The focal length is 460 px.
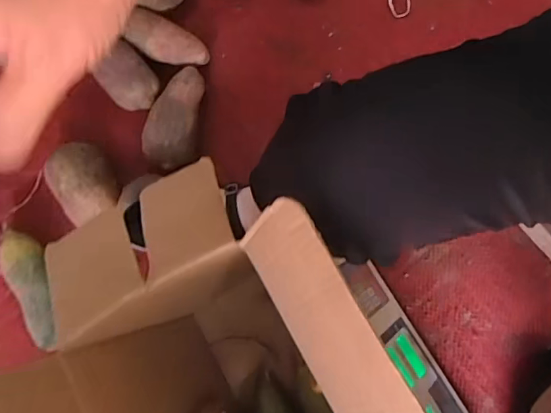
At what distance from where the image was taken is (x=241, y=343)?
0.579 m

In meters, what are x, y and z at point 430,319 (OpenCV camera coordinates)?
(0.224, 0.160, 0.653)

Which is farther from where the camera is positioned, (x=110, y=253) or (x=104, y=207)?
(x=104, y=207)

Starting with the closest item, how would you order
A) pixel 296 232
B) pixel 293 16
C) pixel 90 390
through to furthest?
pixel 296 232 → pixel 90 390 → pixel 293 16

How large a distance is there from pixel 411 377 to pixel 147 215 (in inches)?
16.49

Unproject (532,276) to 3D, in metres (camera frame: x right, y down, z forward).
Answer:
(0.381, 0.105, 0.644)

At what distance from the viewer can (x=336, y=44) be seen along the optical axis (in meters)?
0.728

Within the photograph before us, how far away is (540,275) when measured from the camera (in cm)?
64.4

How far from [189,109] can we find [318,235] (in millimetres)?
503

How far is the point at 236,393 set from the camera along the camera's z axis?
1.816ft

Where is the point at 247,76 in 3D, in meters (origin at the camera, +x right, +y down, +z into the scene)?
(-0.041, -0.211, 0.738)

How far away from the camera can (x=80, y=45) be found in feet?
0.695

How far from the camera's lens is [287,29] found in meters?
0.734

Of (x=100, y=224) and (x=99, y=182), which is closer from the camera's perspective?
(x=100, y=224)

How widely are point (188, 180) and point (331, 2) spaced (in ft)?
1.643

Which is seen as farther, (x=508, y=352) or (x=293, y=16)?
(x=293, y=16)

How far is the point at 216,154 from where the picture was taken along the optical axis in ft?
2.404

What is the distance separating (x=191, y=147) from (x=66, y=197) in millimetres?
175

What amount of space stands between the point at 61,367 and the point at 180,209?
0.121 m

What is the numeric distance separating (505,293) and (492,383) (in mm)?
123

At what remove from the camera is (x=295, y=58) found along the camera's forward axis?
731 millimetres

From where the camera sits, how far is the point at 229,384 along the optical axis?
55.9cm

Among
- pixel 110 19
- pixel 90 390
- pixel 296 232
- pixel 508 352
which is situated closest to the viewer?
pixel 110 19
